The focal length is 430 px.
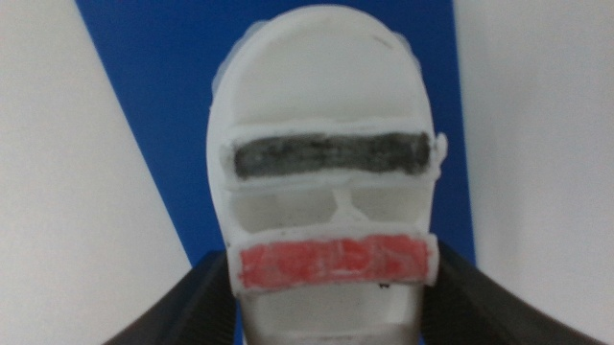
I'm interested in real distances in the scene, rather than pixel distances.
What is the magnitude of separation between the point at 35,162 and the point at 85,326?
7.4cm

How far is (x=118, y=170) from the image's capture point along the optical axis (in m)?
0.164

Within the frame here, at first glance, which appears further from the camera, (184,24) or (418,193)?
(418,193)

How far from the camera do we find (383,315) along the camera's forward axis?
9.3 centimetres

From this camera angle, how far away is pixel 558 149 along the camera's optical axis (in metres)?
0.176

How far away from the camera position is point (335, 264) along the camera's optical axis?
0.291 ft

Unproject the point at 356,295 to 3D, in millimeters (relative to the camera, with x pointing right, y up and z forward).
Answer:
(10, -26, 93)

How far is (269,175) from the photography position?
3.72 inches

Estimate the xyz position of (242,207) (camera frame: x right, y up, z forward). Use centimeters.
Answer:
(-1.5, -0.7, 9.5)

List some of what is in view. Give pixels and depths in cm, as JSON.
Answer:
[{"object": "shoe", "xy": [321, 86], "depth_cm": 9.7}, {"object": "red strap", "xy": [331, 264], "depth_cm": 8.8}, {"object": "mat", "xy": [153, 86], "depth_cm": 15.4}]

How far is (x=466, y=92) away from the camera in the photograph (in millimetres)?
165

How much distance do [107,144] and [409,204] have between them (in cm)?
11.6

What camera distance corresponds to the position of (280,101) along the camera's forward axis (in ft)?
0.319

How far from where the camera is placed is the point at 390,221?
95mm

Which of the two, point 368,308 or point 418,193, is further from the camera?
point 418,193

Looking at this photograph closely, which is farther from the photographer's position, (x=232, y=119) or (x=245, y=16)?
(x=245, y=16)

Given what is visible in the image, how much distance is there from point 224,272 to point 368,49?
6.3cm

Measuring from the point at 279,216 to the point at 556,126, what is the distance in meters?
0.133
